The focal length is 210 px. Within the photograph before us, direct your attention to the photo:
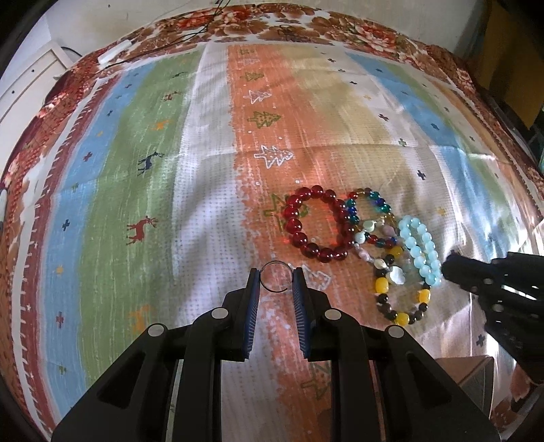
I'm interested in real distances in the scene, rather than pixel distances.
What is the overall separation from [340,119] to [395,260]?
199mm

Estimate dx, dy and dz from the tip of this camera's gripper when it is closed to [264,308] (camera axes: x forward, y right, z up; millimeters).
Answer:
(20, -8, -29)

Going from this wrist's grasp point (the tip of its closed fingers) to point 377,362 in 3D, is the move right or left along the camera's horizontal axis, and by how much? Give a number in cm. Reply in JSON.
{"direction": "right", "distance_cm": 4.0}

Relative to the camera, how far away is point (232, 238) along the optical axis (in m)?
0.173

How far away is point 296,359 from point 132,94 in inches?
18.86

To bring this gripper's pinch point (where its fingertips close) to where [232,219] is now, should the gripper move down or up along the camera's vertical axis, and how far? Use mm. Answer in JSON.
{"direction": "up", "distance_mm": 39}

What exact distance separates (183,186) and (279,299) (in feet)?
0.456

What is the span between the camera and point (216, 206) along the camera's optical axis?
0.605 ft

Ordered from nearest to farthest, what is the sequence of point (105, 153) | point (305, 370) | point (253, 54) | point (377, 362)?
point (377, 362) < point (305, 370) < point (105, 153) < point (253, 54)

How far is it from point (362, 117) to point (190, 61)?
1.248 feet

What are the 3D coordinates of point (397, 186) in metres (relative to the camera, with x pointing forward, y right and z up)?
(0.212, 0.142, 0.045)

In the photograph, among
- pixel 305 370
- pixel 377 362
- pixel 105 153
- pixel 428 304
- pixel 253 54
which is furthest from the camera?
pixel 253 54

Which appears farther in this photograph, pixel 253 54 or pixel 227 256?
pixel 253 54

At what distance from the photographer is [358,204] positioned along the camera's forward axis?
200 millimetres

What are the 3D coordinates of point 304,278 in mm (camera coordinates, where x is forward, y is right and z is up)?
(107, 15, -28)

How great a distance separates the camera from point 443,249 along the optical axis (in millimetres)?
183

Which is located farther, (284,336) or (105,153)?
(105,153)

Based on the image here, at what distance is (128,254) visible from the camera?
156 mm

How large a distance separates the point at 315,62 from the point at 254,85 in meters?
0.181

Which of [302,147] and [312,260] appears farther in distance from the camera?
[302,147]

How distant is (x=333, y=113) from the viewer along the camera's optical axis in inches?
10.20

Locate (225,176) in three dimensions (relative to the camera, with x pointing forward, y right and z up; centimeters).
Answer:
(20.0, -5.0, 4.8)

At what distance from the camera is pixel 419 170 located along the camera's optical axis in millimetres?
226

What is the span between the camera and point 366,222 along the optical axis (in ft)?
0.605

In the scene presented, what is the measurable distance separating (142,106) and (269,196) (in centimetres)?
28.1

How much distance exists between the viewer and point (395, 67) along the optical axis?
1.398 feet

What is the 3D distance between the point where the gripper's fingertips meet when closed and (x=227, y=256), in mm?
53
